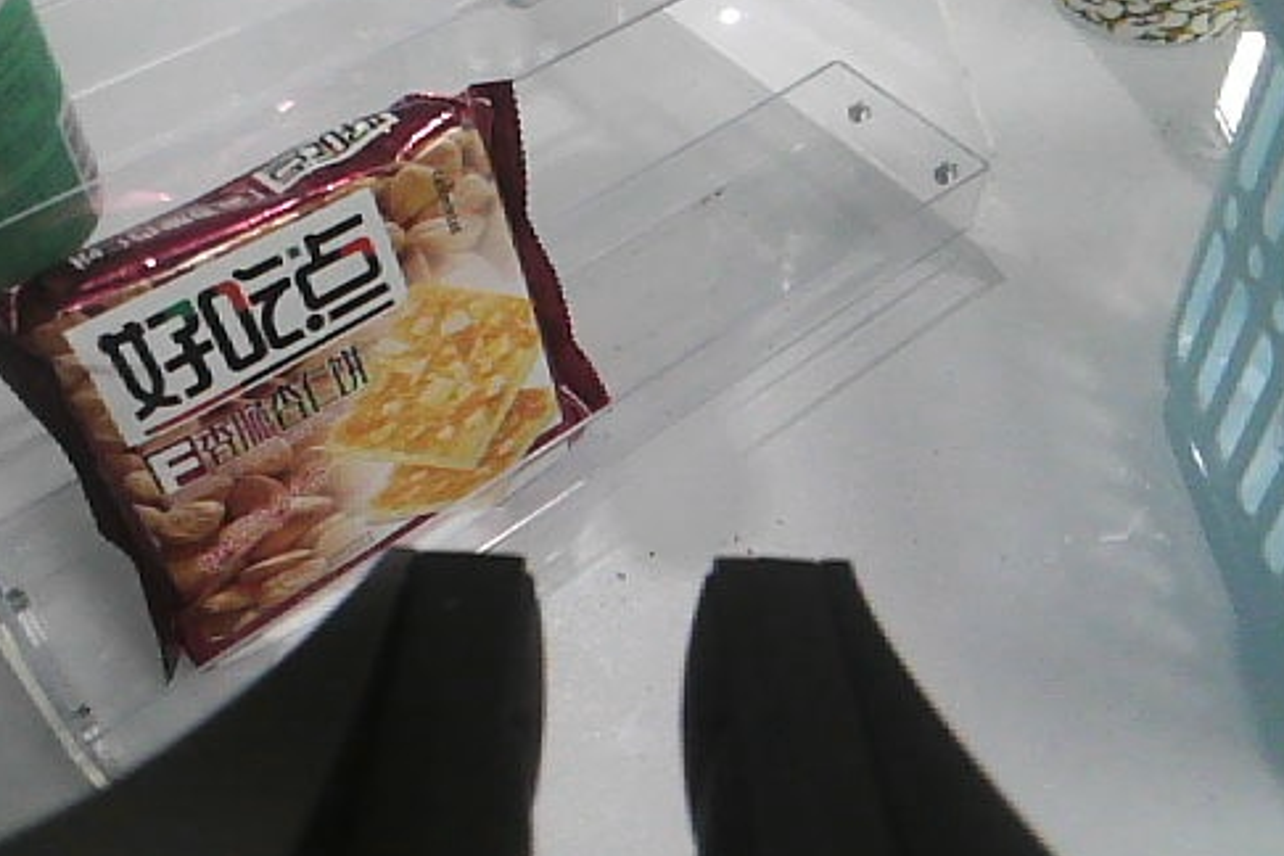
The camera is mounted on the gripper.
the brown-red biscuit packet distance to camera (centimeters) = 32.9
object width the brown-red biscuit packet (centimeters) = 13.3
